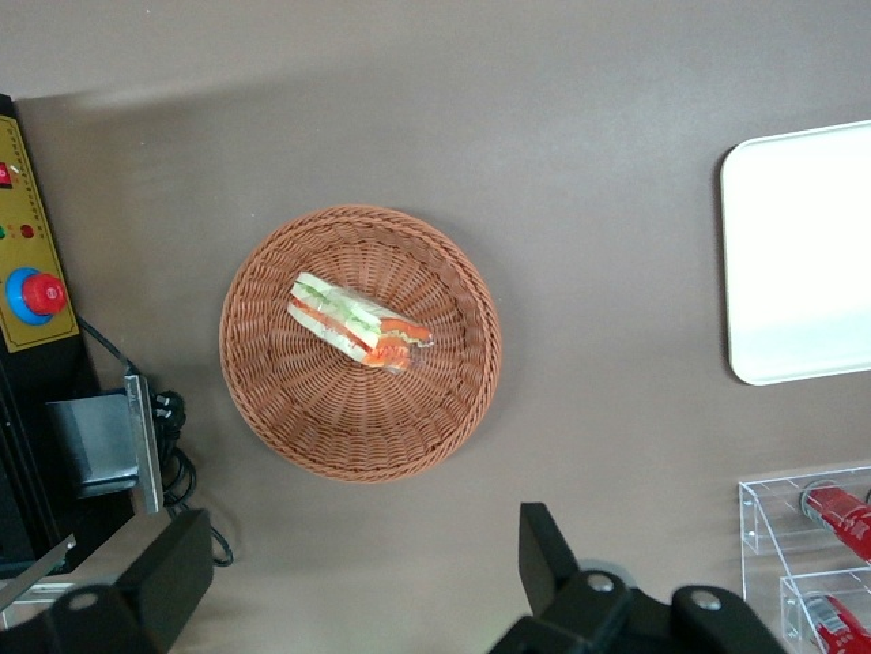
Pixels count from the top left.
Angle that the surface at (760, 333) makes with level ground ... 1 deg
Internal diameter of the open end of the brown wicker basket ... 0.273 m
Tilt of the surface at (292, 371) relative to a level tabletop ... 2 deg
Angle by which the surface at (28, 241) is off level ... 89 deg
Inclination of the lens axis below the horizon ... 79 deg
